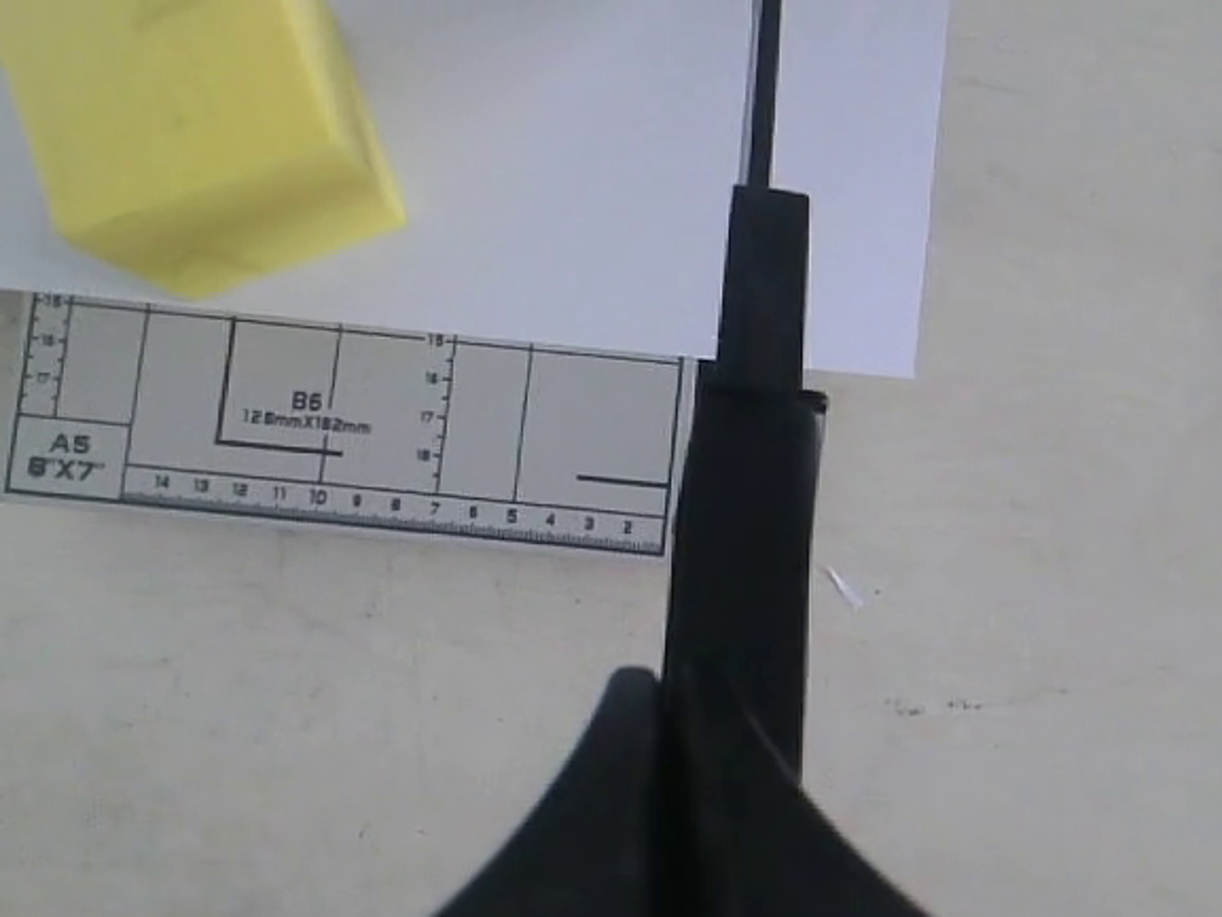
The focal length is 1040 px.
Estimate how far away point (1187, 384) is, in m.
0.30
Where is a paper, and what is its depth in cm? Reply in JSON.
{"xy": [562, 138], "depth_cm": 27.5}
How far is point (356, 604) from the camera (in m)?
0.31
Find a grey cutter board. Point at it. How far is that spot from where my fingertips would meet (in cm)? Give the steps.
Where the fingertips would meet: at (669, 741), depth ≈ 12.0 cm
Grey cutter board: at (149, 407), depth ≈ 27.3 cm
Forward = object depth - fingertip depth = 27.3 - 12.0 = 15.3 cm
Right of the fingertips ≈ -13.5 cm
Down from the fingertips ≈ -4.7 cm
Distance = √(forward² + right² + down²) = √(15.3² + (-13.5)² + (-4.7)²) = 20.9 cm
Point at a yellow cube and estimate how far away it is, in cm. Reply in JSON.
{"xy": [208, 157], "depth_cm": 21.5}
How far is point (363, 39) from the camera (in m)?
0.28
